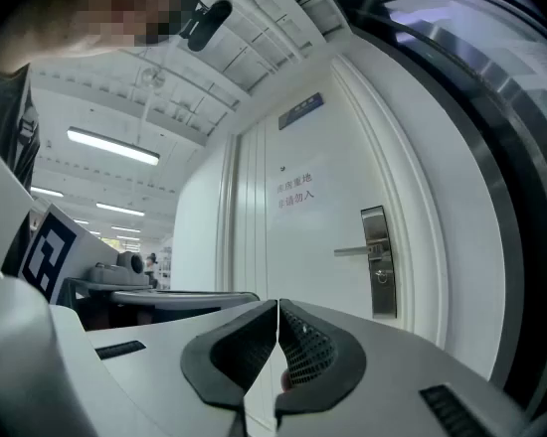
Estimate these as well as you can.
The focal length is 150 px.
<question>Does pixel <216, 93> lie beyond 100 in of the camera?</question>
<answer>no</answer>
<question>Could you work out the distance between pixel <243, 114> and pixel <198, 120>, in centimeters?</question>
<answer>68.5 cm</answer>
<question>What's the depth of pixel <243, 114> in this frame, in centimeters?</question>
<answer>121.9 cm</answer>
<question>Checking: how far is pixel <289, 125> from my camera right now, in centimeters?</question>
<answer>78.3 cm</answer>
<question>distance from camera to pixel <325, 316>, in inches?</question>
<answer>3.0 in</answer>
